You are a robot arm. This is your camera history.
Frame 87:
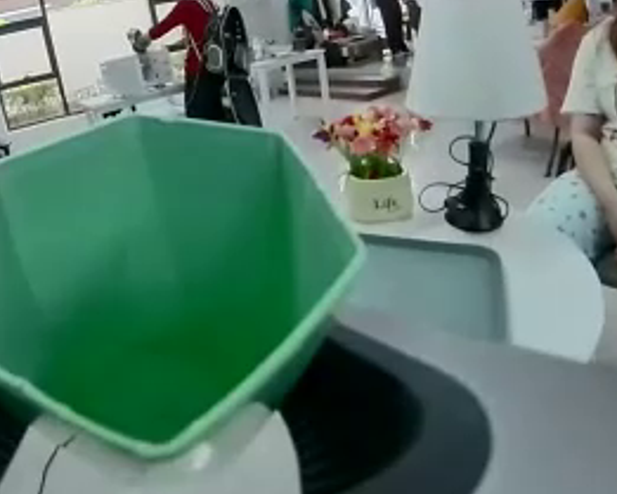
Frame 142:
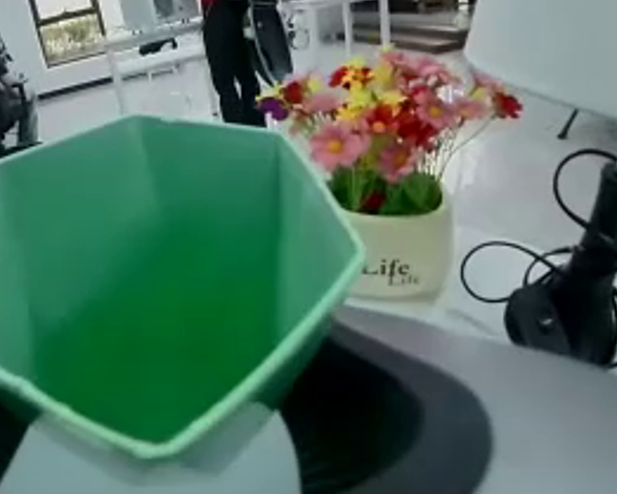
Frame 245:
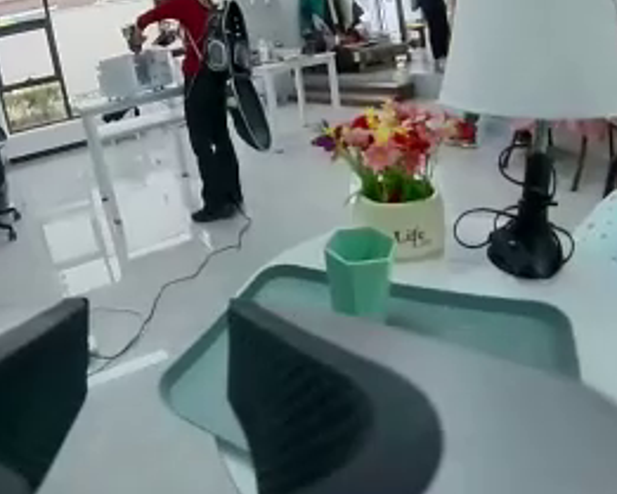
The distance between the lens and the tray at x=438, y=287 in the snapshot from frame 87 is 53 cm.
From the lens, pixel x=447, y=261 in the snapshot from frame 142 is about 33 cm away.
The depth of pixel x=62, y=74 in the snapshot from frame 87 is 344 cm.
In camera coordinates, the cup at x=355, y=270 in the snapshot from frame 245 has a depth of 35 cm.
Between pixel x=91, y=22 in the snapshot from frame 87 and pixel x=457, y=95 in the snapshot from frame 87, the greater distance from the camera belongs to pixel x=91, y=22 in the snapshot from frame 87.
